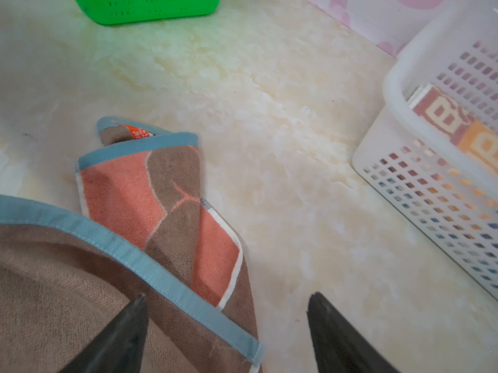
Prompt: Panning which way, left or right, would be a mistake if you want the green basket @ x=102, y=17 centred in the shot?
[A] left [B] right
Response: B

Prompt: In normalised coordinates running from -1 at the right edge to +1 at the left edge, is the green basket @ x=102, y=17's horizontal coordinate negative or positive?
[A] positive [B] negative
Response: A

